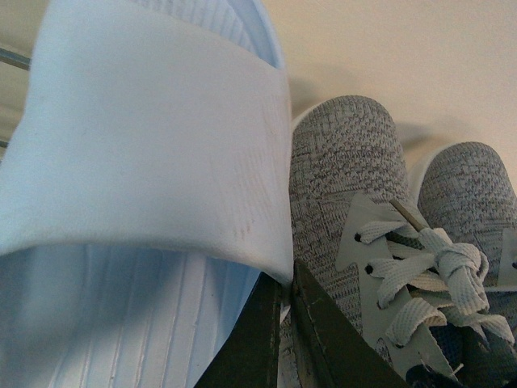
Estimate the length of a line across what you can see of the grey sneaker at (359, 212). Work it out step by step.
Actual span ≈ 13.5 cm
Edge pixels: (298, 121), (460, 361)
Span in pixels = √((460 − 298)² + (361 − 121)²) = 290 px
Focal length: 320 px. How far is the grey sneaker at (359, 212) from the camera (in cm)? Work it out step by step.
Distance from the camera = focal length × actual span ÷ span in pixels = 320 × 13.5 ÷ 290 = 14.9 cm
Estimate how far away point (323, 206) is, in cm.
15.1
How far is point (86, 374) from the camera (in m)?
0.113
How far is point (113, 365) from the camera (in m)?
0.115
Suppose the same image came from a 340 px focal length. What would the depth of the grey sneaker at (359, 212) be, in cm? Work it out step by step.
Distance from the camera = focal length × actual span ÷ span in pixels = 340 × 13.5 ÷ 290 = 15.8 cm
